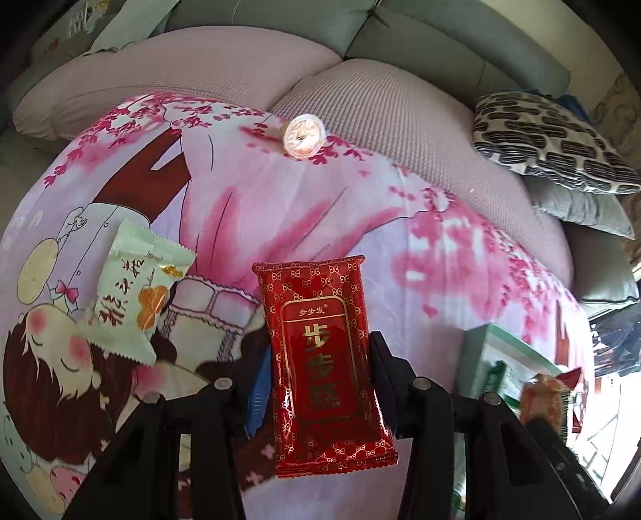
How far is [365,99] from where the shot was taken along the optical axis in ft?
1.065

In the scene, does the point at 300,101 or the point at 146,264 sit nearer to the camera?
the point at 146,264

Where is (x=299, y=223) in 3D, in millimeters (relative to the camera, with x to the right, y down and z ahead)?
(-16, -42, 195)

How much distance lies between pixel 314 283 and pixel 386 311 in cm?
8.9

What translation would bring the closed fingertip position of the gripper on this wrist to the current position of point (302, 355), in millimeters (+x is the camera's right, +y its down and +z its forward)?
(-7, 2, -23)

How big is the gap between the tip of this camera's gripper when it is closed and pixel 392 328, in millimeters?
75

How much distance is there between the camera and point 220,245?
0.167m

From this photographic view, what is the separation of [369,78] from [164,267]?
529 millimetres

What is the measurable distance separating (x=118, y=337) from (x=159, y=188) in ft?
0.399

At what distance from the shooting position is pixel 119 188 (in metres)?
0.149

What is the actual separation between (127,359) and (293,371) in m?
0.121

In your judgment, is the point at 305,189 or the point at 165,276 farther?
the point at 305,189

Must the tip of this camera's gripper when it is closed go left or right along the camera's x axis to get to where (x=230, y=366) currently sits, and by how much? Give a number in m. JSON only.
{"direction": "left", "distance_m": 0.056}

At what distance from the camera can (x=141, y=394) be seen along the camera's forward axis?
117 millimetres

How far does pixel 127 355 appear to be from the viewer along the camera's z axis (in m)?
0.119

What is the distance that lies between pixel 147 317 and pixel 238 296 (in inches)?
2.54

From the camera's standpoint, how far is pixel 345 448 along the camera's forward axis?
3.51 inches

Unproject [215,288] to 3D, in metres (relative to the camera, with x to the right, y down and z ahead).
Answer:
(-0.071, 0.009, 0.156)

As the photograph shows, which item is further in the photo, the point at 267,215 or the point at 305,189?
the point at 305,189

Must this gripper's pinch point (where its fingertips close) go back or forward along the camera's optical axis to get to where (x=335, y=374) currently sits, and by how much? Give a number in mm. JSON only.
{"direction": "back", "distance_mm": 25}

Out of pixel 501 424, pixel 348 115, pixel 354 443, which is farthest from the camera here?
pixel 348 115

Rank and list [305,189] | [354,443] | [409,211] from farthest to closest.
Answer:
1. [409,211]
2. [305,189]
3. [354,443]

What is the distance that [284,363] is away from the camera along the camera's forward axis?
0.106 m

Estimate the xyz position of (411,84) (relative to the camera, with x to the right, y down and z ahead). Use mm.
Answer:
(225, -466, 433)

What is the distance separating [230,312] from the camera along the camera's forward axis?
6.08 inches

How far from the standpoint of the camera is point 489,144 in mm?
322

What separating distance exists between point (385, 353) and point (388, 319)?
0.088 m
